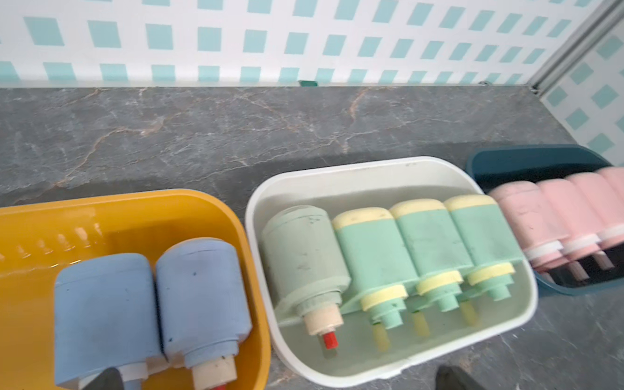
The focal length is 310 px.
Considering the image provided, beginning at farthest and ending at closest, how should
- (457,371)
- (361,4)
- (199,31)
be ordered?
(361,4) > (199,31) > (457,371)

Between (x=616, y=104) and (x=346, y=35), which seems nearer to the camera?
(x=346, y=35)

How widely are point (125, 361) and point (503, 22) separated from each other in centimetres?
67.7

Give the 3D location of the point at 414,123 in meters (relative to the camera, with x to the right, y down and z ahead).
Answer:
(0.150, -0.100, 0.498)

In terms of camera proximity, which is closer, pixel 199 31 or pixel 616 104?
pixel 199 31

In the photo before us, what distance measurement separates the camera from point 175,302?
0.581 ft

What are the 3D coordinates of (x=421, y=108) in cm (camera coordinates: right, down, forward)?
(16.9, -12.7, 52.6)

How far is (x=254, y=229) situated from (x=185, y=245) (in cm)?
6.5

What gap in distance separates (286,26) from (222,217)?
0.972 feet

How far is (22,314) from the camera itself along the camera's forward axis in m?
0.212

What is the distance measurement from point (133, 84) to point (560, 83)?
0.791 meters

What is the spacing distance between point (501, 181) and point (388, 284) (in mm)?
299

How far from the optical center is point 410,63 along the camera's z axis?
56.6cm

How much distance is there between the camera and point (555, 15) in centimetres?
59.5

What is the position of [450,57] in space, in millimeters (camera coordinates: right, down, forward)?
(237, -223, 590)

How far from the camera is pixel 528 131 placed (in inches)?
22.83

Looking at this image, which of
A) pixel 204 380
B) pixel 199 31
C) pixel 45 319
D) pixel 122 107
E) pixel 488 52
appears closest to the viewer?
pixel 204 380

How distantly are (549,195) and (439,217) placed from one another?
15.7 centimetres

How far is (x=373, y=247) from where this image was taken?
24.8 centimetres

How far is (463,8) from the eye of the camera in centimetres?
51.7

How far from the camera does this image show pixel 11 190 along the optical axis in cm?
26.0

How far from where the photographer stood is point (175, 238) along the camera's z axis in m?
0.270

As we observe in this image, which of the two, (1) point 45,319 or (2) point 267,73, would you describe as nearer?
(1) point 45,319
